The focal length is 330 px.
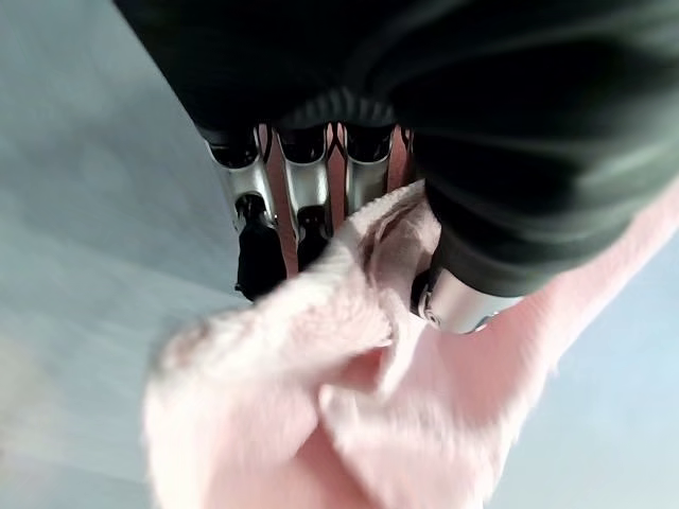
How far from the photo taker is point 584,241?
0.242 ft

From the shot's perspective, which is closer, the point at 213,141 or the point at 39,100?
the point at 213,141

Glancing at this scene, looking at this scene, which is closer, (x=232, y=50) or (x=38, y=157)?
(x=232, y=50)

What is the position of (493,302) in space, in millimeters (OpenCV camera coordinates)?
(47, 9, 107)

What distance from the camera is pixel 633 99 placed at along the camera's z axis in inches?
1.82

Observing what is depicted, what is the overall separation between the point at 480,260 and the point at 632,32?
0.166ft

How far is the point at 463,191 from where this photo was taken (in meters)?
0.067

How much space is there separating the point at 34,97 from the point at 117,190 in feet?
0.310

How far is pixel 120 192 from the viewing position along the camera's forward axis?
0.296 meters

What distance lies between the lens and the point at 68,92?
26.6 cm

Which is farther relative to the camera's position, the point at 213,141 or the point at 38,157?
the point at 38,157

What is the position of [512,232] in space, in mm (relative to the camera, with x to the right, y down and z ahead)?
(34, -8, 67)

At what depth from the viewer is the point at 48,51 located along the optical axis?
247mm

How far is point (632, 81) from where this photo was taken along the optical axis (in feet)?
0.149

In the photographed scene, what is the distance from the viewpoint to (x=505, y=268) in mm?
81

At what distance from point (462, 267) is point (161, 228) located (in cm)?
29.1

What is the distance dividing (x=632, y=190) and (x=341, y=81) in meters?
0.063

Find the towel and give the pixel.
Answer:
(350, 425)
